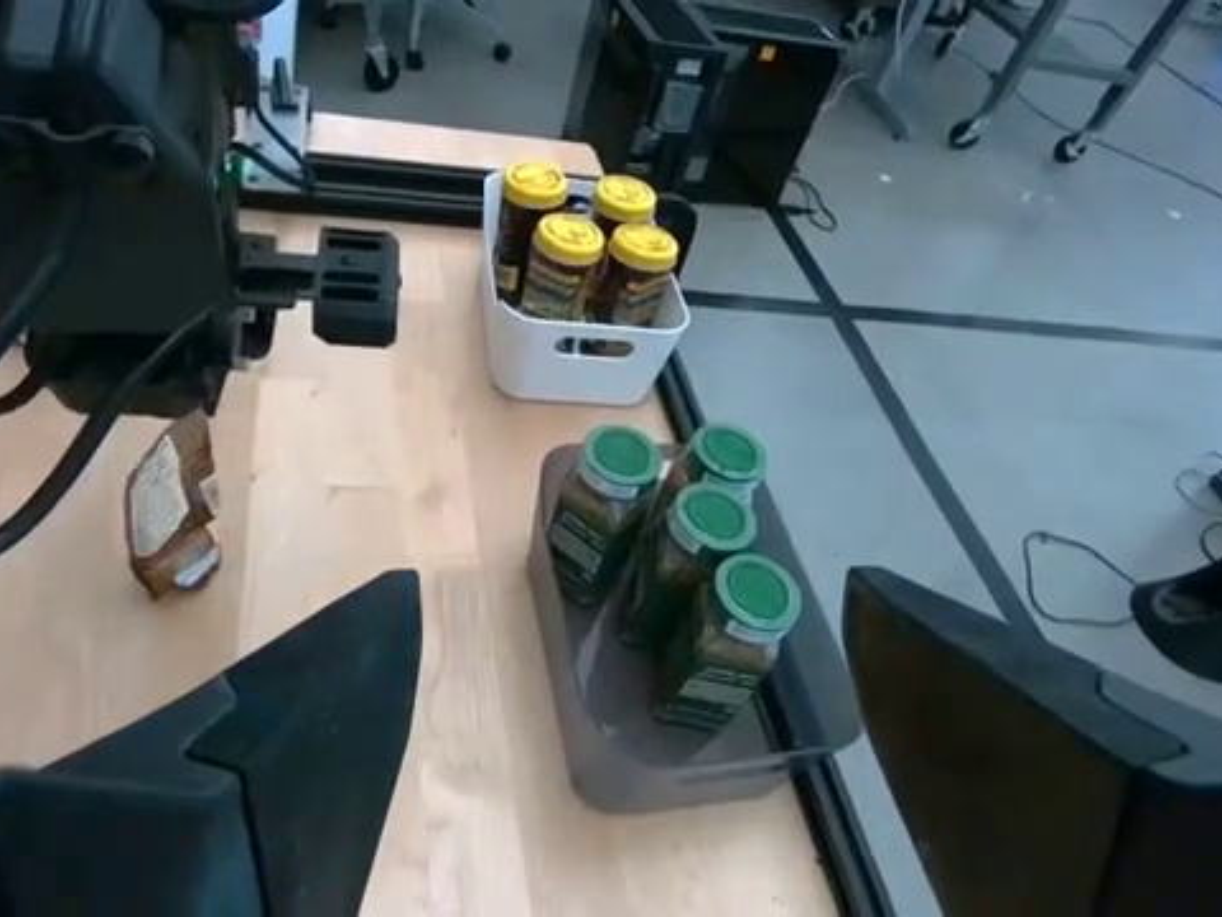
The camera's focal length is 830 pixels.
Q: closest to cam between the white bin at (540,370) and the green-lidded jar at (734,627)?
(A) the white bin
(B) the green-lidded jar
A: B
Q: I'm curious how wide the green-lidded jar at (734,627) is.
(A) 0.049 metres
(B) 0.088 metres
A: A
